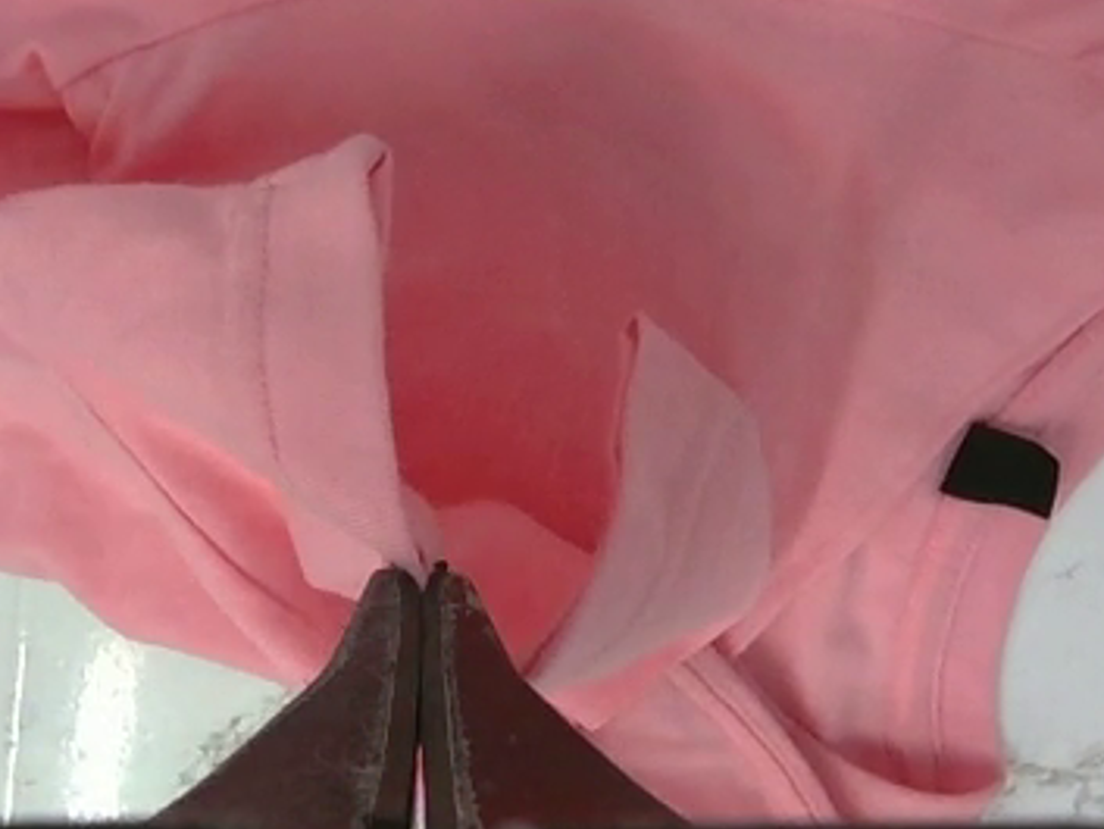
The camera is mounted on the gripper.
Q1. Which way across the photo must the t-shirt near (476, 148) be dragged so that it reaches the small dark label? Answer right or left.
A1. right

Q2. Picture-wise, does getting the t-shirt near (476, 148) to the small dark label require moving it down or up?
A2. down

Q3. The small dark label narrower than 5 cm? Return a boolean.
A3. true

